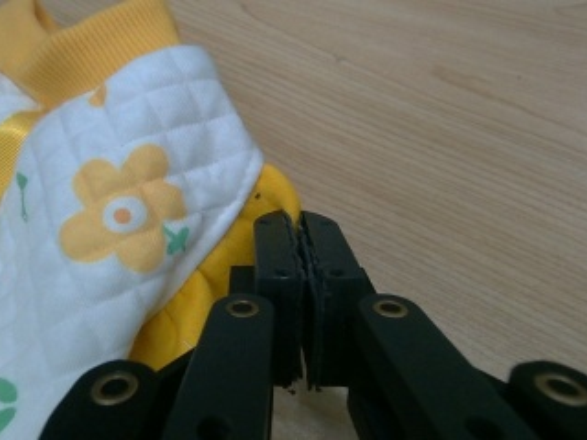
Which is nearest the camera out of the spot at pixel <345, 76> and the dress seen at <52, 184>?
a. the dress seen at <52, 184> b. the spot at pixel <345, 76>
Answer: a
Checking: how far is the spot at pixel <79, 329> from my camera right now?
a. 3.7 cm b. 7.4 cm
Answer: b
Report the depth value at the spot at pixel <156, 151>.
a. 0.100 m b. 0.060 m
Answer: a
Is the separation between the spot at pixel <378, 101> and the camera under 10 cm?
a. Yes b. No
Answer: b
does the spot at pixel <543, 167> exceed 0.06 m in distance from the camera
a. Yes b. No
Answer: a
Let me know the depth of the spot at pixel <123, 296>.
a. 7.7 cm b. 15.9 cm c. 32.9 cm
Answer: a
